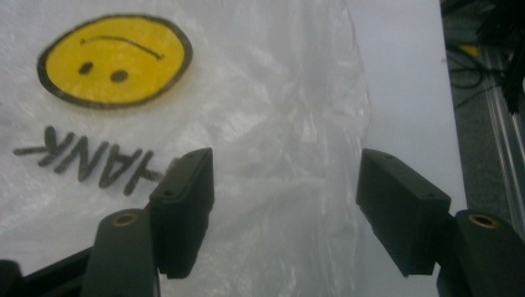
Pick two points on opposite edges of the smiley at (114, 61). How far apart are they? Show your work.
True span ~ 11.8 cm
Edge pixels: (39, 61), (188, 61)
Apparent span = 188 - 39 = 149 px
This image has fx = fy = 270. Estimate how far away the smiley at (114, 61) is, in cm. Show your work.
Distance = focal length * true span / apparent span = 270 * 11.8 / 149 = 21.4 cm
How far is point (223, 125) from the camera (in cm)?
17.3
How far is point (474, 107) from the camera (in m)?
0.978
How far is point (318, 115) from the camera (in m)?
0.173
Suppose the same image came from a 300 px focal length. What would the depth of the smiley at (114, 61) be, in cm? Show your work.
Distance = focal length * true span / apparent span = 300 * 11.8 / 149 = 23.8 cm
